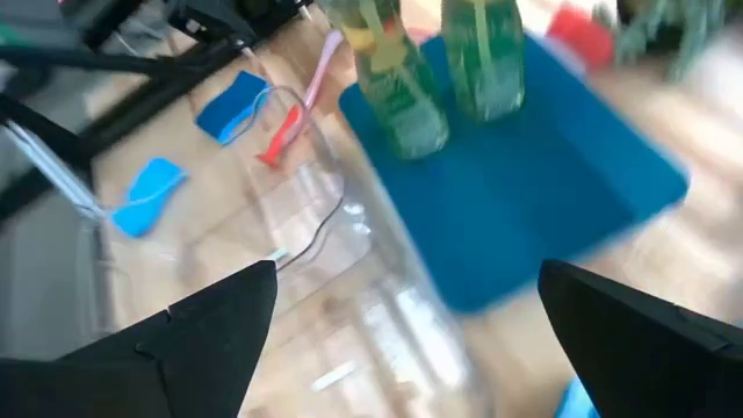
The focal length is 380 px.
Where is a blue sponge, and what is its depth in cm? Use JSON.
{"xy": [228, 109], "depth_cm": 53.0}
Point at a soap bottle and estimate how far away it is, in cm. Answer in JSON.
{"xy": [481, 22], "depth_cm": 29.4}
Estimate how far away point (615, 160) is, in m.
0.31
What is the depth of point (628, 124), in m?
0.28
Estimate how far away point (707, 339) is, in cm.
6.1
